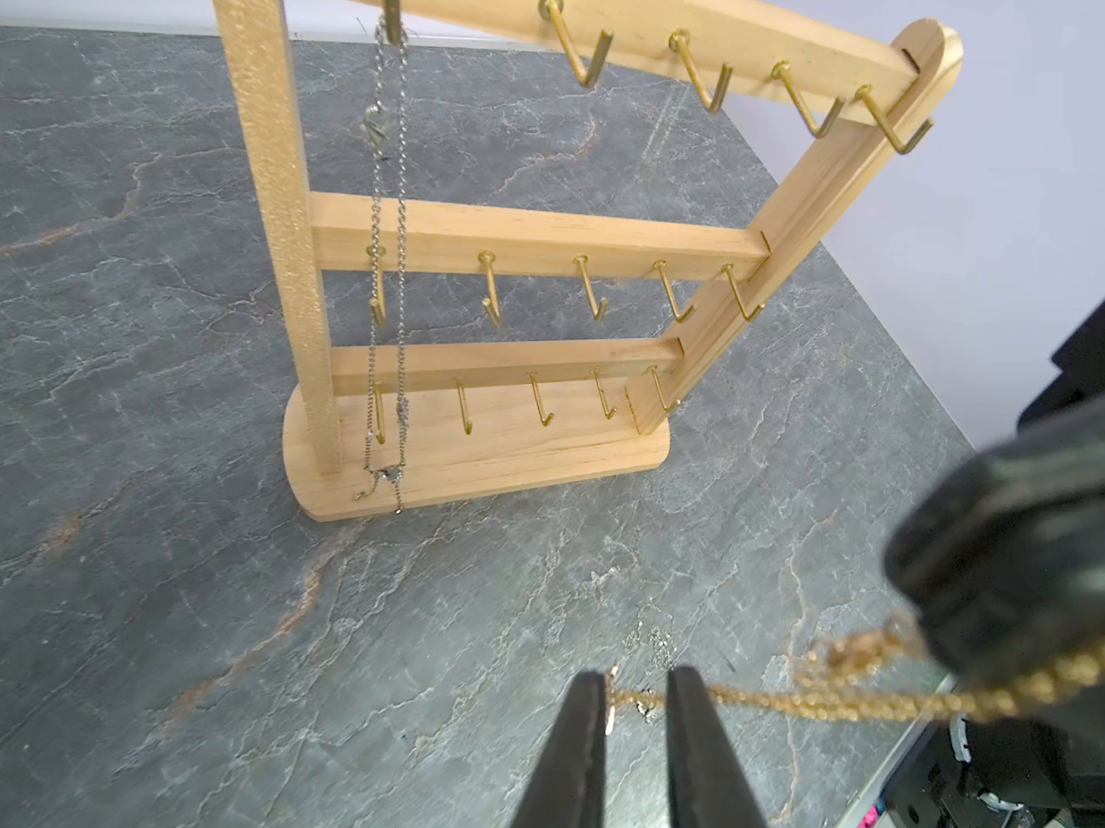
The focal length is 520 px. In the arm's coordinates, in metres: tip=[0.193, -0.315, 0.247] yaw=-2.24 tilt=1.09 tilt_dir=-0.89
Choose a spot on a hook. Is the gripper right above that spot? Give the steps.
Hook: at (550, 5)
Going straight down, the gripper lands at: (626, 698)
Gap right in the image ≈ -0.036 m
Gap up in the image ≈ 0.145 m
Image right, in the arm's axes = (cos(yaw), sin(yaw)) = (cos(-2.24), sin(-2.24)) = (-0.620, -0.784)
Image up, in the arm's axes = (-sin(yaw), cos(yaw)) = (0.784, -0.620)
Move = gap right × image right + gap up × image up = -0.036 × (-0.620, -0.784) + 0.145 × (0.784, -0.620) = (0.136, -0.062) m
New position = tip + move = (0.193, -0.315) + (0.136, -0.062) = (0.329, -0.377) m
Distance to move = √(0.136² + (-0.062)²) = 0.149 m
Lined up (within 0.02 m)? 0.149 ≥ 0.02, so no
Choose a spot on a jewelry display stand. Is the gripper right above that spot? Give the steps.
Jewelry display stand: at (514, 419)
Going straight down, the gripper lands at: (626, 698)
Gap right in the image ≈ 0.005 m (measured in the arm's xy plane; from this camera angle, the point appears left of the landing spot)
Gap up in the image ≈ 0.179 m
Image right, in the arm's axes = (cos(yaw), sin(yaw)) = (cos(-2.24), sin(-2.24)) = (-0.620, -0.784)
Image up, in the arm's axes = (-sin(yaw), cos(yaw)) = (0.784, -0.620)
Move = gap right × image right + gap up × image up = 0.005 × (-0.620, -0.784) + 0.179 × (0.784, -0.620) = (0.137, -0.115) m
New position = tip + move = (0.193, -0.315) + (0.137, -0.115) = (0.330, -0.430) m
Distance to move = √(0.137² + (-0.115)²) = 0.179 m
Lined up (within 0.02 m)? 0.179 ≥ 0.02, so no
